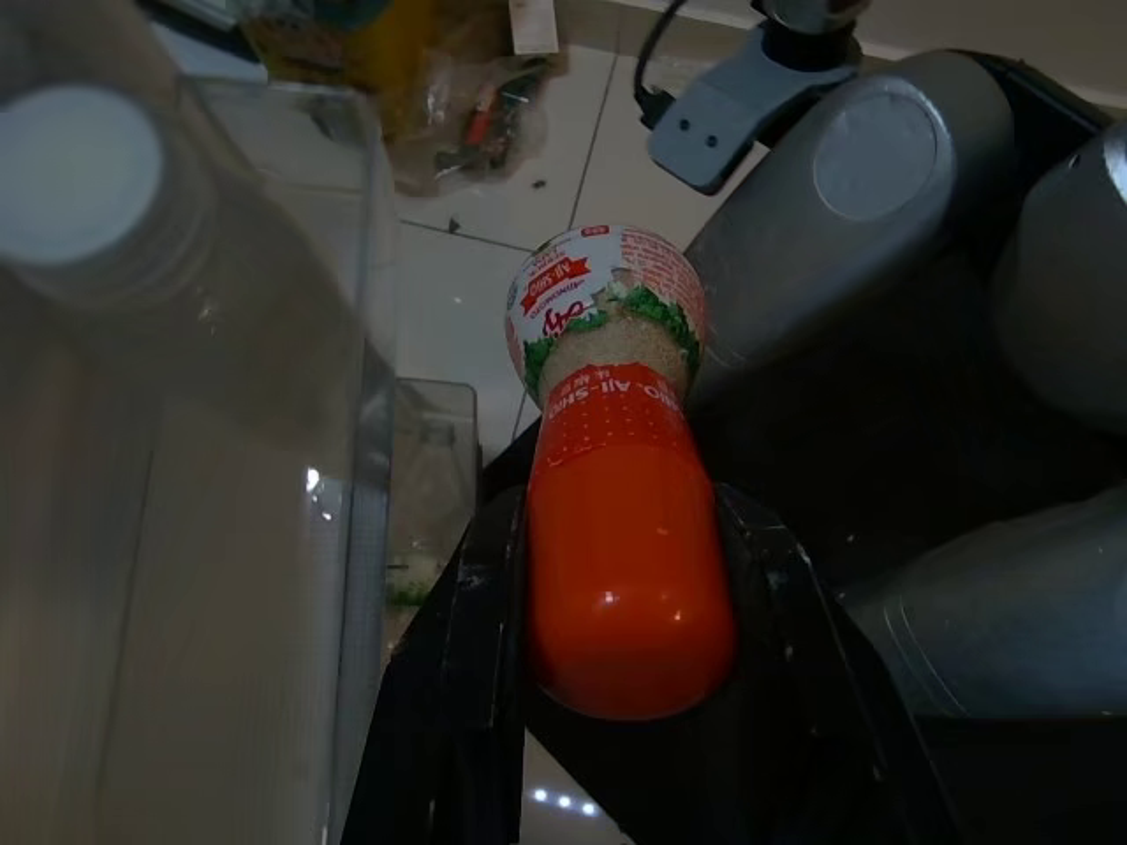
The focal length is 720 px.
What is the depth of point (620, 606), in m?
0.078
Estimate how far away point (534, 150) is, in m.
0.864
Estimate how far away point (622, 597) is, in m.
0.079
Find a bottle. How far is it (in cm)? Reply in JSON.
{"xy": [631, 629], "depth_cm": 7.9}
